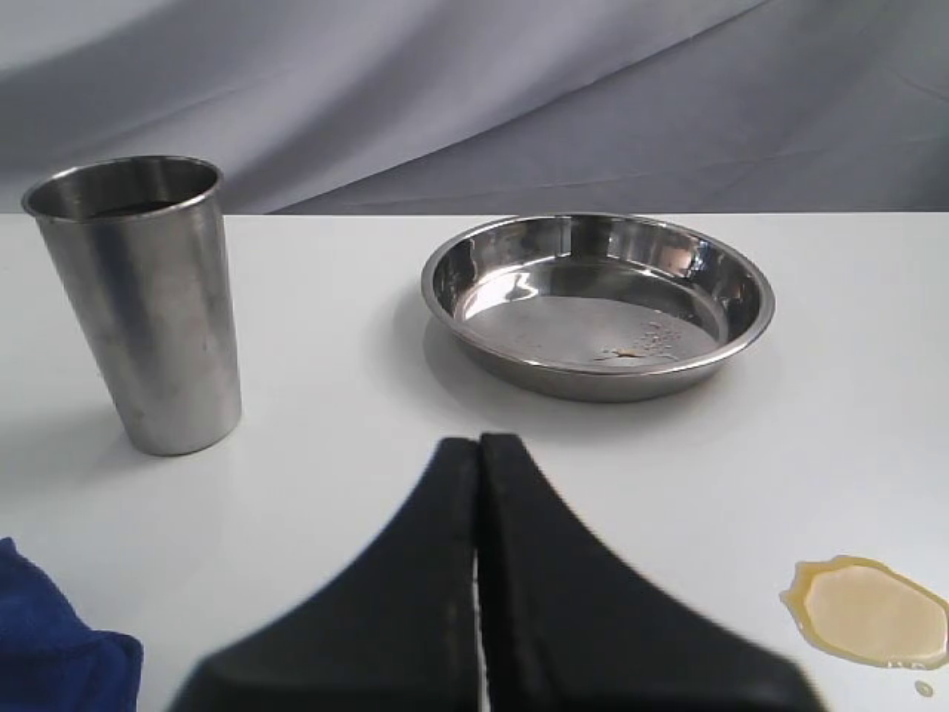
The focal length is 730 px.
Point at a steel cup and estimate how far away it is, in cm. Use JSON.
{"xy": [143, 303], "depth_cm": 33.5}
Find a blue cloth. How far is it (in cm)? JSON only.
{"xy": [52, 647], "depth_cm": 26.5}
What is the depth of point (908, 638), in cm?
30.1
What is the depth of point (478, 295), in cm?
53.2
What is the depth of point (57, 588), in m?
0.30
